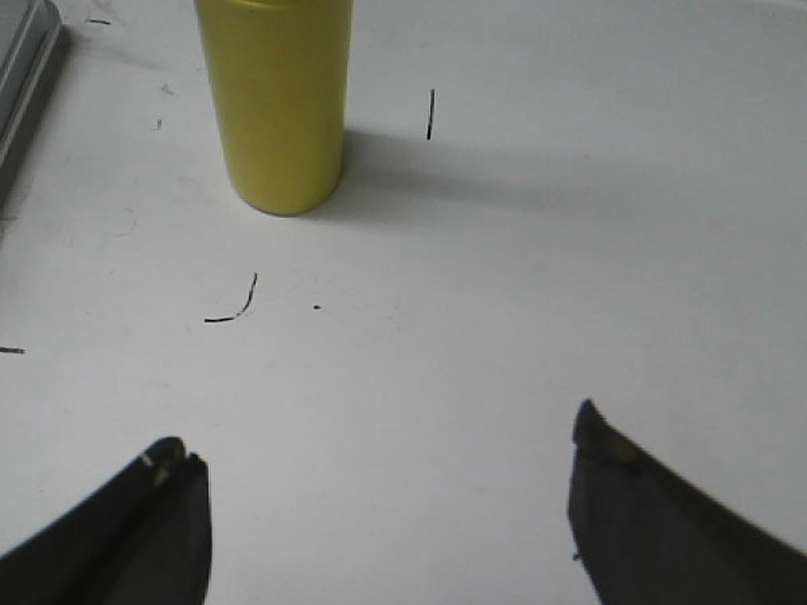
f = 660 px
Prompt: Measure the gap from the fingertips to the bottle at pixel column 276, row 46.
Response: 19.2 centimetres

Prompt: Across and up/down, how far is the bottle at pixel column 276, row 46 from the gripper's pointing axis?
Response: left 4.1 centimetres, then up 7.2 centimetres

